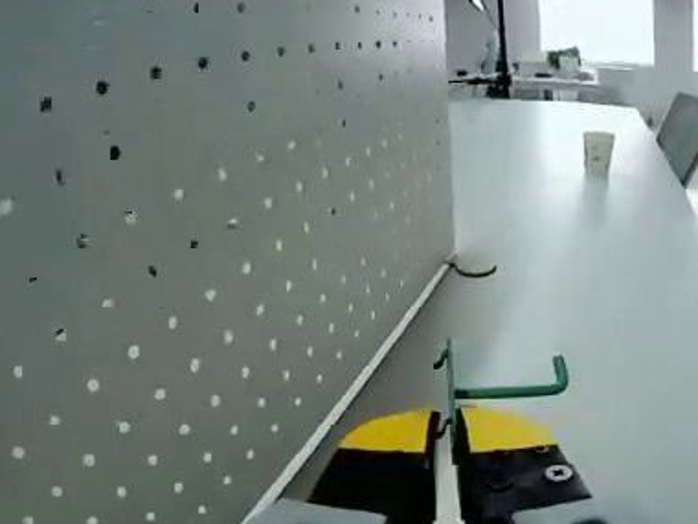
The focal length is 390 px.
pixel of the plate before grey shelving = no plate before grey shelving visible
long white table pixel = 618,276
